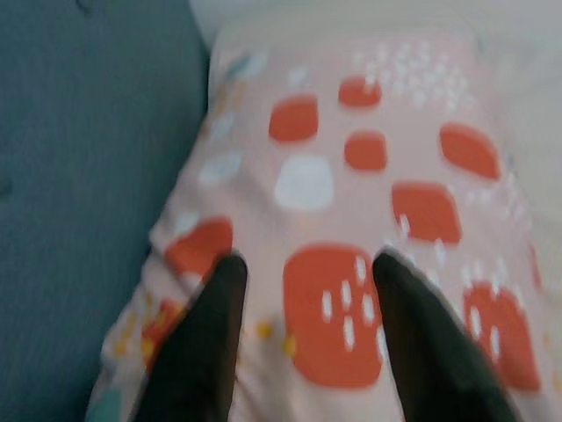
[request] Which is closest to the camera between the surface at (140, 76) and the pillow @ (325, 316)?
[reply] The pillow @ (325, 316).
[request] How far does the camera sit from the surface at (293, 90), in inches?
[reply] 13.8 in.
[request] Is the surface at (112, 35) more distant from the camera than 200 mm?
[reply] Yes.
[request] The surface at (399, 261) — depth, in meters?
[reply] 0.095 m.
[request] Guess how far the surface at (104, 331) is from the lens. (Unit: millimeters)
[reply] 230 mm.
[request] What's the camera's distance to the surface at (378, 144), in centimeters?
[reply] 29.3 cm.
